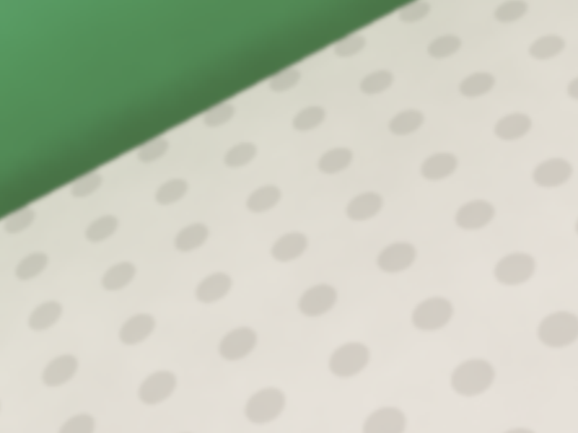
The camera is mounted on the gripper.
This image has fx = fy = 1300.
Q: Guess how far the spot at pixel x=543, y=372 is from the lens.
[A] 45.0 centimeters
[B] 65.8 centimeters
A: A
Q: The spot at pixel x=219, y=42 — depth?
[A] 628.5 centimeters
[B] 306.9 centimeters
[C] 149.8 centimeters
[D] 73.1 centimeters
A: D
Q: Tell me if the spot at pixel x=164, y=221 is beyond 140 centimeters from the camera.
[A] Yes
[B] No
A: B
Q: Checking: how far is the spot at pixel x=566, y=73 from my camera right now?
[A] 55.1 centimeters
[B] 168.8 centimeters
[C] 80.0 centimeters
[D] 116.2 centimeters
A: A
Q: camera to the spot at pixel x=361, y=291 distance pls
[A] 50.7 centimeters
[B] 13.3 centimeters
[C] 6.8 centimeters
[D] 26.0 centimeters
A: A
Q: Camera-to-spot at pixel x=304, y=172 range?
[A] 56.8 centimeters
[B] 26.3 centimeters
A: A
